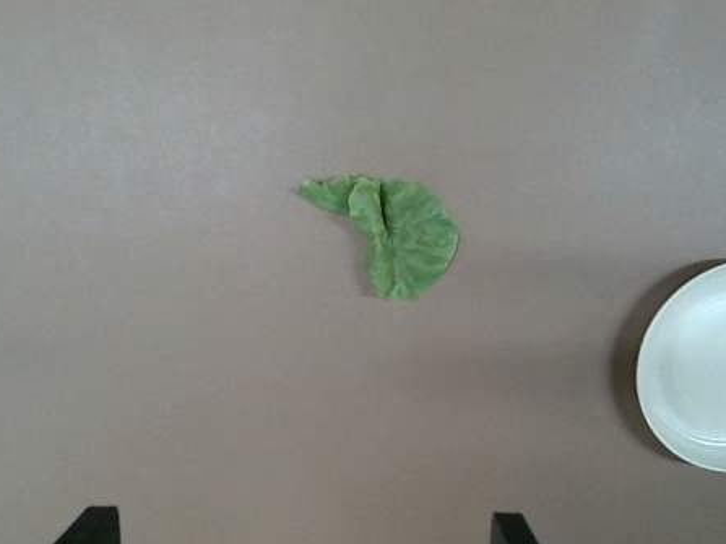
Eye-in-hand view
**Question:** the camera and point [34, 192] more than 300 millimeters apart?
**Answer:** Yep

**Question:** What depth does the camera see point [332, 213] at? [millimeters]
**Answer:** Roughly 569 millimeters.

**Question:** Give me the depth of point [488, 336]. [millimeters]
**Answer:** It's about 584 millimeters away.

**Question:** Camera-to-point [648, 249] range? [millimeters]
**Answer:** 574 millimeters.

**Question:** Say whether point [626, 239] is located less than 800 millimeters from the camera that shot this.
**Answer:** Yep

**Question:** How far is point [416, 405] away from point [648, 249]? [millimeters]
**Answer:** About 254 millimeters apart.

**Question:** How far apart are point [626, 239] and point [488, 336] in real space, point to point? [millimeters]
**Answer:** Somewhere around 151 millimeters.

